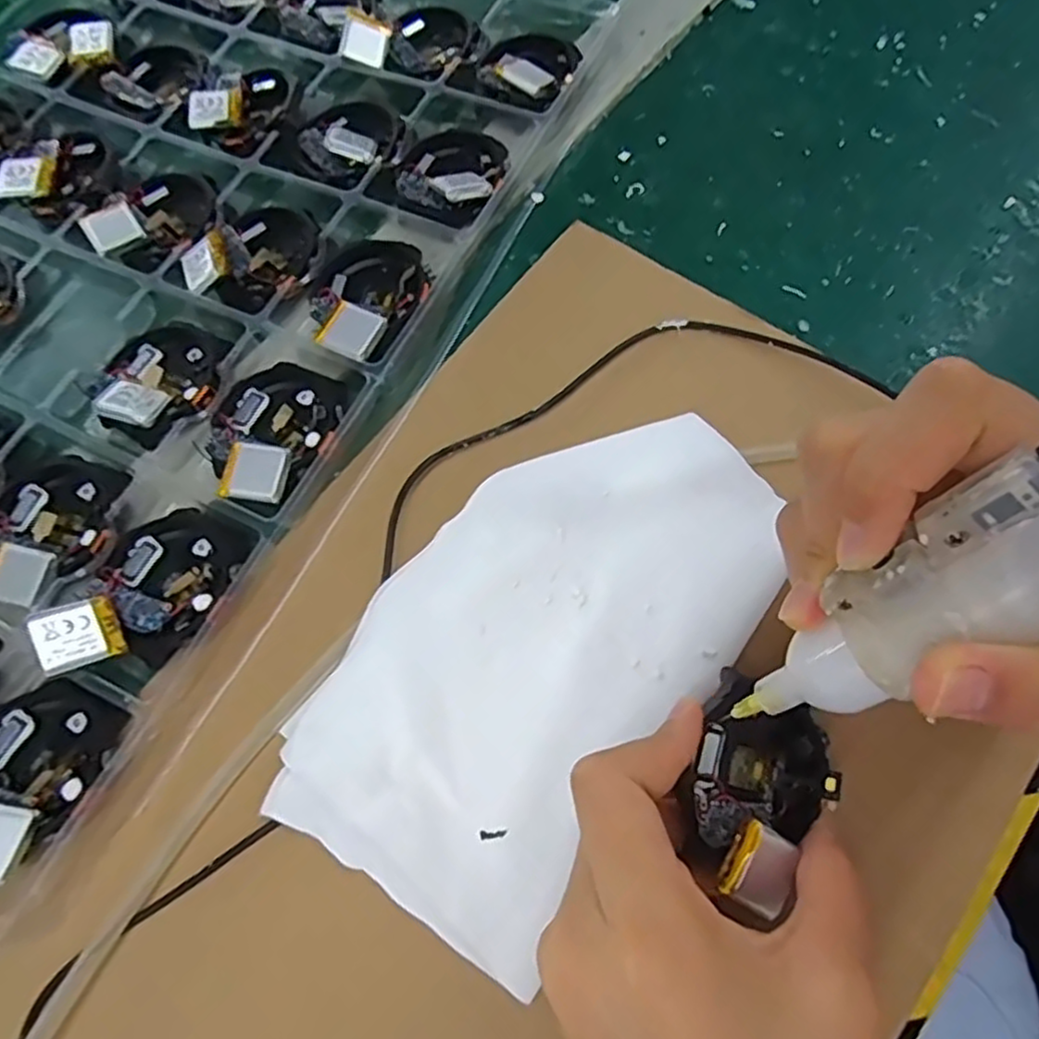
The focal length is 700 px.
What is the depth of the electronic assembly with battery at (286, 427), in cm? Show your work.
Opposite edges: (312, 370), (222, 496)
True size ≈ 6.1 cm
Size in the image = √((312 - 222)² + (496 - 370)²) = 155 px
Distance = focal length · true size / size in the image = 700 · 6.1 / 155 = 27.5 cm
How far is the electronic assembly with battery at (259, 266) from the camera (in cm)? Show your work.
Opposite edges: (188, 291), (315, 222)
True size ≈ 6.2 cm
Size in the image = √((315 - 188)² + (291 - 222)²) = 145 px
Distance = focal length · true size / size in the image = 700 · 6.2 / 145 = 29.9 cm
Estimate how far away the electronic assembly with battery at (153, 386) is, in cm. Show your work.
Opposite edges: (194, 326), (133, 441)
True size ≈ 5.3 cm
Size in the image = √((194 - 133)² + (441 - 326)²) = 130 px
Distance = focal length · true size / size in the image = 700 · 5.3 / 130 = 28.5 cm
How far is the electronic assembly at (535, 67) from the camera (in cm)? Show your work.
Opposite edges: (475, 67), (578, 67)
True size ≈ 4.9 cm
Size in the image = 578 - 475 = 103 px
Distance = focal length · true size / size in the image = 700 · 4.9 / 103 = 33.3 cm
